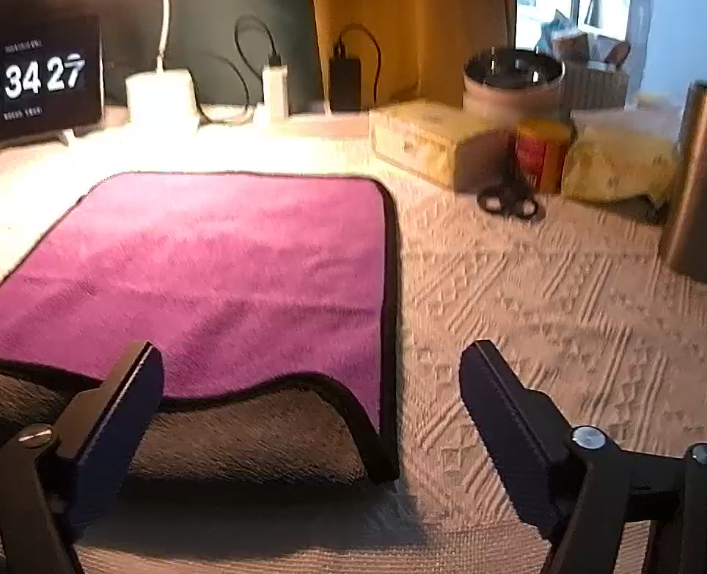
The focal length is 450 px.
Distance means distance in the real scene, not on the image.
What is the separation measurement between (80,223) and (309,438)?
0.965 ft

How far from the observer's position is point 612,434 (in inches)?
8.18

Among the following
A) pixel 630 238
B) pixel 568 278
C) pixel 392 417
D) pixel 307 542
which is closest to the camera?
pixel 307 542

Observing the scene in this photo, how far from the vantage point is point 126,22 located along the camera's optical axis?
49.5cm

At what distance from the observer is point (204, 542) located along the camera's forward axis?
166 millimetres

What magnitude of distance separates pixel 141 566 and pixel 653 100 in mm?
648

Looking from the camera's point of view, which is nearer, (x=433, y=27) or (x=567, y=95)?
(x=567, y=95)

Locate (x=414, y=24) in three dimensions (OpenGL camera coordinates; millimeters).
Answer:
(82, 323, -492)

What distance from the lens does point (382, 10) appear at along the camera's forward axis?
491 mm

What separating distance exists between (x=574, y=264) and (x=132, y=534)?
341 mm

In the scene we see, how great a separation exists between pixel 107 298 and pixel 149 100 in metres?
0.35

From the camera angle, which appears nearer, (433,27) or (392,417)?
(392,417)

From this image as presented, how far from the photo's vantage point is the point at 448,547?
0.17m

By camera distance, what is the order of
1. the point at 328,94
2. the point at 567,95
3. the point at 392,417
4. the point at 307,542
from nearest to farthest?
the point at 307,542 → the point at 392,417 → the point at 567,95 → the point at 328,94

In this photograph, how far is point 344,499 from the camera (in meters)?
0.19

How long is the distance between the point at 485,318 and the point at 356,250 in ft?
0.36

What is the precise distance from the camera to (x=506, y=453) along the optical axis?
88 millimetres

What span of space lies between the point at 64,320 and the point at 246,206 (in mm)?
185

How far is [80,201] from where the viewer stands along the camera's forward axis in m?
0.38

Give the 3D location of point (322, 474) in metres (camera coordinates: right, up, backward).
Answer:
(-0.012, -0.080, -0.180)

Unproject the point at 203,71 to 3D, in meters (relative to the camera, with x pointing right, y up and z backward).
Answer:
(-0.202, 0.289, -0.537)

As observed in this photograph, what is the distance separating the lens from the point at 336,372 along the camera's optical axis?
0.795 feet

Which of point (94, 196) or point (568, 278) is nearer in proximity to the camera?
point (568, 278)
